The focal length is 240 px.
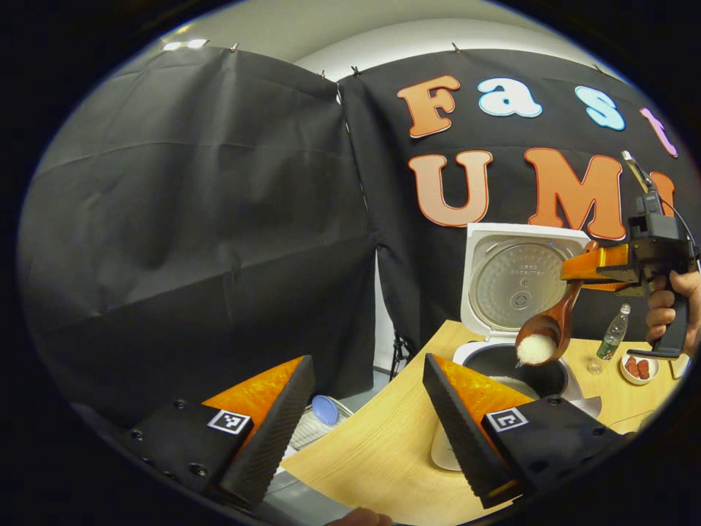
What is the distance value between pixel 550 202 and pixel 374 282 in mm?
830

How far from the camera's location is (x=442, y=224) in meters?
0.82

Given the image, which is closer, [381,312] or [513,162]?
[513,162]

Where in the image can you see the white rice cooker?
(516,292)

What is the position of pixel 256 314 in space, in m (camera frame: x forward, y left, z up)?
(0.602, 0.264, -0.161)

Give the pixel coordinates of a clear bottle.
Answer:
(613, 334)

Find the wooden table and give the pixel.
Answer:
[377,453]

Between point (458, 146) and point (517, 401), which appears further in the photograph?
point (458, 146)

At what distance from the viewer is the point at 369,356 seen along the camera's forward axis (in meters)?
1.12

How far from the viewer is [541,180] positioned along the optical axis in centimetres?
49.4

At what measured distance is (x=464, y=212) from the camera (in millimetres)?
736

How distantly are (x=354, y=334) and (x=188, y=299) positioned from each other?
734 millimetres

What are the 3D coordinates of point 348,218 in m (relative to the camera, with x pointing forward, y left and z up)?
(0.908, 0.008, 0.202)

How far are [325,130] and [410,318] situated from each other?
3.391 ft

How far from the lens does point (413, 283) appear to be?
40.22 inches

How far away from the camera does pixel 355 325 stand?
1.00m

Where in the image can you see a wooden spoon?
(545,337)

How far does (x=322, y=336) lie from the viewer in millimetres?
832

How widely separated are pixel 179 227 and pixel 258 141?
0.39 meters

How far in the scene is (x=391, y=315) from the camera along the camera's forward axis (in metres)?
1.09
